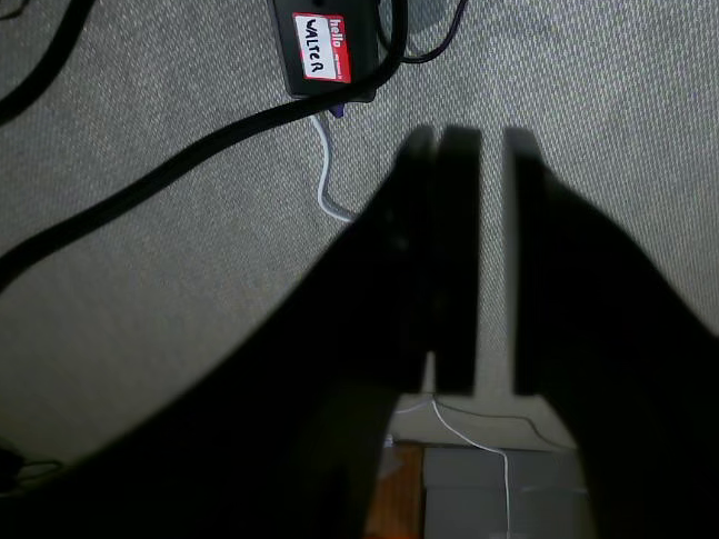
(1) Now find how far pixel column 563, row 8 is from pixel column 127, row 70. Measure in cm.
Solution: 49.7
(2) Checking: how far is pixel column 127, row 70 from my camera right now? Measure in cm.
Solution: 74.7
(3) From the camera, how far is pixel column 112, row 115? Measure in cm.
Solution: 79.9
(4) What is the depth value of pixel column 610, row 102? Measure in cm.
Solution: 64.8
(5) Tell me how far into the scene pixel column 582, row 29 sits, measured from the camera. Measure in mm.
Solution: 589
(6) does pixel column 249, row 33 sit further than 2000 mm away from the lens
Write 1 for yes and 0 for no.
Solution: 0
